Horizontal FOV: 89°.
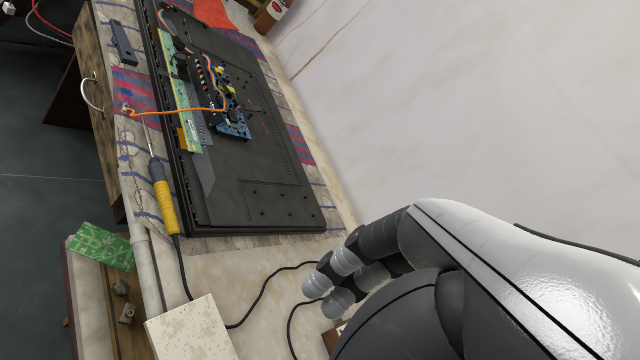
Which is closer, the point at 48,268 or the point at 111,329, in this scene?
the point at 111,329

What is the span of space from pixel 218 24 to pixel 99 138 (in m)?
0.585

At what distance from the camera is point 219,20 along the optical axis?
105.4cm

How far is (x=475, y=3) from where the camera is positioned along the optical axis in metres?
0.844

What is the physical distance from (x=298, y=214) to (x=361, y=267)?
548 mm

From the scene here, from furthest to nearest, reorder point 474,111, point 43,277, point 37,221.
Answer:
point 37,221 > point 43,277 > point 474,111

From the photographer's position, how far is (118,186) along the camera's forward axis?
22.70 inches

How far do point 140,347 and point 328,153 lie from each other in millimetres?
743

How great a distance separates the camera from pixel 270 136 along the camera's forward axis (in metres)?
0.828

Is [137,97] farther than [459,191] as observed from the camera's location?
No

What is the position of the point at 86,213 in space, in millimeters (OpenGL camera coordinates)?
(-846, -121, -1173)

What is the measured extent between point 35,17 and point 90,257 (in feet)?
4.101

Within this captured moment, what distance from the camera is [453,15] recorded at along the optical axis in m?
0.876

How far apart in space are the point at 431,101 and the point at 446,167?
189 mm

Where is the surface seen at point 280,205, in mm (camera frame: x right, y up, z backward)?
(-85, -55, -699)

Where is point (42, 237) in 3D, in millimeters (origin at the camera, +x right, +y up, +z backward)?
(-889, -184, -1037)

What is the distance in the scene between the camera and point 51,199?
1.116 meters

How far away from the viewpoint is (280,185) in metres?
0.738

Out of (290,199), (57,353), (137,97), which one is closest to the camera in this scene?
(137,97)

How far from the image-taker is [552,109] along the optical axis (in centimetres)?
73.0

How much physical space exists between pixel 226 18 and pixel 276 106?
0.419 m

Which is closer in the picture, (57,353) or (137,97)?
(137,97)

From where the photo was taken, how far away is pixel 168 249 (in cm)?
49.1
